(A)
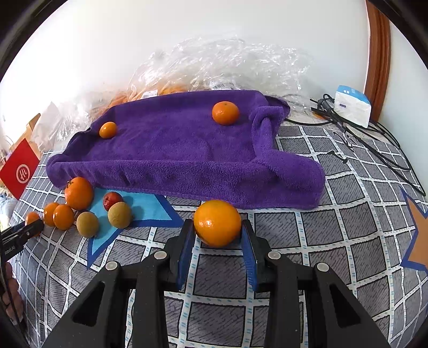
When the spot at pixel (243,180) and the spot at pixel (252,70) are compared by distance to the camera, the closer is the spot at pixel (243,180).
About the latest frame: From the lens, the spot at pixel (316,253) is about 10 centimetres away.
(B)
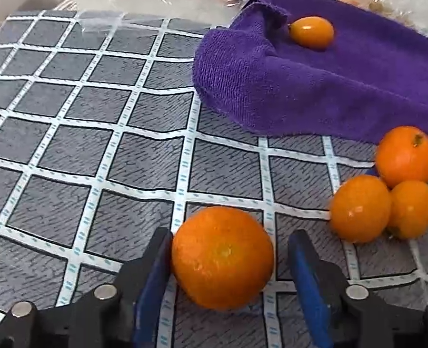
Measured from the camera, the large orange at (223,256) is 10 centimetres away.
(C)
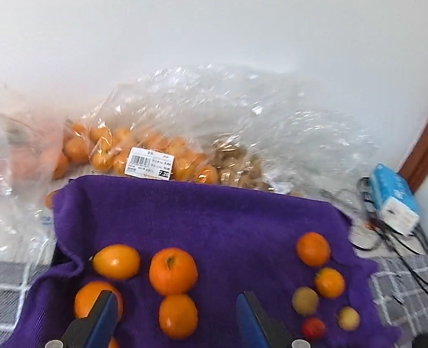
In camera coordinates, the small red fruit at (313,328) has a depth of 20 centimetres.
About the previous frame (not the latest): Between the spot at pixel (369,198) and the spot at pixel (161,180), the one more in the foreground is the spot at pixel (369,198).
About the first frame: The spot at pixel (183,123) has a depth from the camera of 25 centimetres.
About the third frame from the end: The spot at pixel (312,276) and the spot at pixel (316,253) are 5 centimetres apart.
